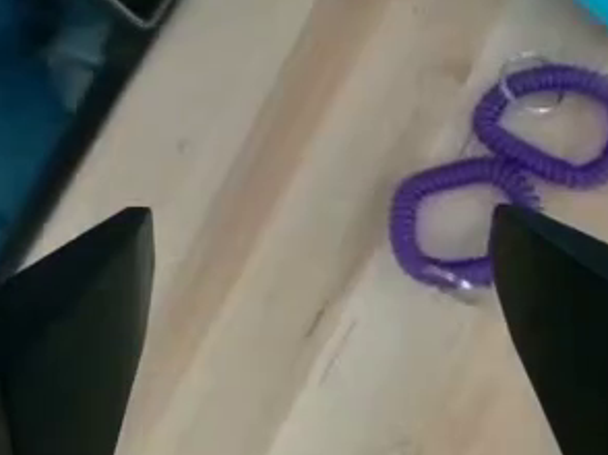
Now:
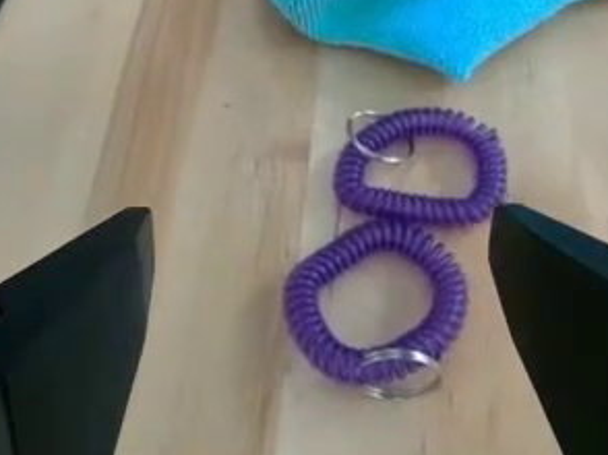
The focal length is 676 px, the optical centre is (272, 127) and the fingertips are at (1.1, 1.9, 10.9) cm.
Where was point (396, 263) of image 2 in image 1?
[497, 197]
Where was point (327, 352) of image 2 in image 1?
[406, 250]
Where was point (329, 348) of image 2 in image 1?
[409, 247]
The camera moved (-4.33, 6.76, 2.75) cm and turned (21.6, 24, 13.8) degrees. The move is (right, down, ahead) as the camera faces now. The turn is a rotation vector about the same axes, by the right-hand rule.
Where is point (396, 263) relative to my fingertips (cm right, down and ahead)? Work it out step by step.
Match in image 1: (497, 197)
Lens distortion: small
Corrected for the turn = (497, 197) rotated by (-21.6, -24, -13.8) degrees = (256, 441)
Shift in y = 441 - 263 = 178 px
Pixels from centre = 441 - 127 = 314 px
Depth = (focal length × move down - pixels from centre × move ahead) / shift = (676 × 6.76 - 314 × 2.75) / 178 = (4569.76 - 863.5) / 178 = 3706.26 / 178 = 20.8 cm
Right of the camera = (x - centre x) × depth / focal length = (396 - 272) × 20.8 / 676 = 3.8 cm
Down from the camera = (y - centre y) × depth / focal length = (263 - 127) × 20.8 / 676 = 4.2 cm
From the fingertips = (right, down, depth) - fingertips = (3.8, 4.2, 20.8) - (1.1, 1.9, 10.9) = (2.7, 2.3, 9.9) cm
Is that point where the fingertips would close? no
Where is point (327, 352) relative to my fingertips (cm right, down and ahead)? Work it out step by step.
Match in image 1: (406, 250)
Lens distortion: small
Corrected for the turn = (406, 250) rotated by (-21.6, -24, -13.8) degrees = (181, 541)
Shift in y = 541 - 352 = 189 px
Pixels from centre = 541 - 127 = 414 px
Depth = (focal length × move down - pixels from centre × move ahead) / shift = (676 × 6.76 - 414 × 2.75) / 189 = (4569.76 - 1138.5) / 189 = 3431.26 / 189 = 18.2 cm
Right of the camera = (x - centre x) × depth / focal length = (327 - 272) × 18.2 / 676 = 1.5 cm
Down from the camera = (y - centre y) × depth / focal length = (352 - 127) × 18.2 / 676 = 6.1 cm
From the fingertips = (right, down, depth) - fingertips = (1.5, 6.1, 18.2) - (1.1, 1.9, 10.9) = (0.4, 4.2, 7.3) cm
Is that point where the fingertips would close? no
